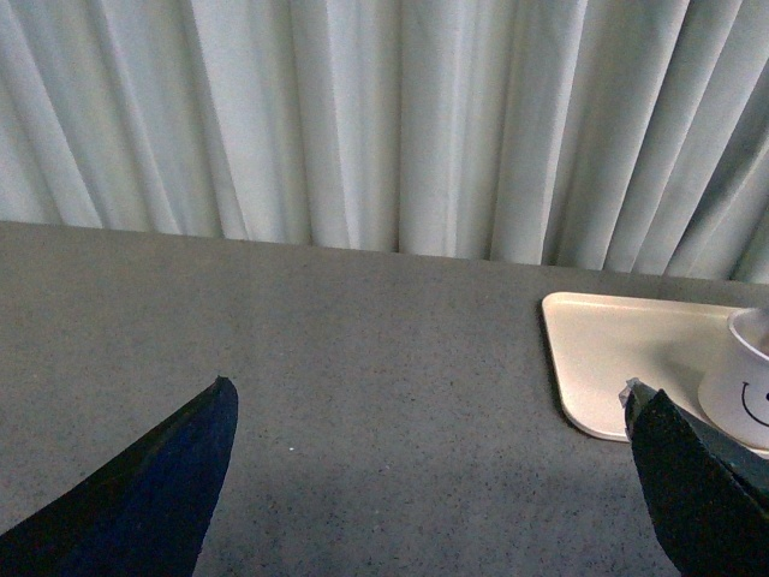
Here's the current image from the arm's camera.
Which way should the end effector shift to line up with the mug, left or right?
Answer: right
